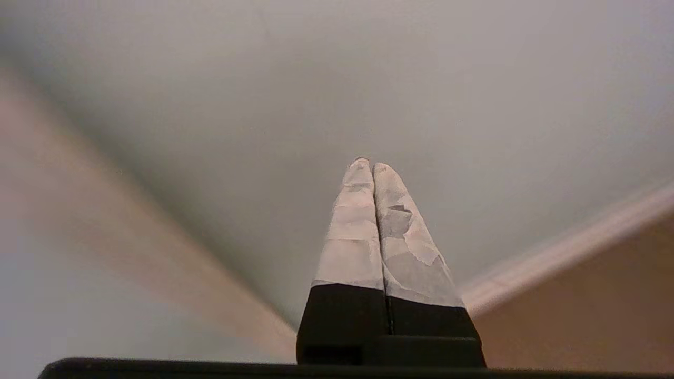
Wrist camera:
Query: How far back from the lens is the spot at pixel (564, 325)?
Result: roughly 73.6 cm
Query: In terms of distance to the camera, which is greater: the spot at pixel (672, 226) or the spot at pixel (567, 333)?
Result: the spot at pixel (567, 333)
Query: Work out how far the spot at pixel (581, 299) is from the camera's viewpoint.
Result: roughly 71.7 cm
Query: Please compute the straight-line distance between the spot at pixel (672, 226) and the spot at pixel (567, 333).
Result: roughly 30.1 cm
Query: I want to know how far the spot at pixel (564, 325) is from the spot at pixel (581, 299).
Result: roughly 6.9 cm
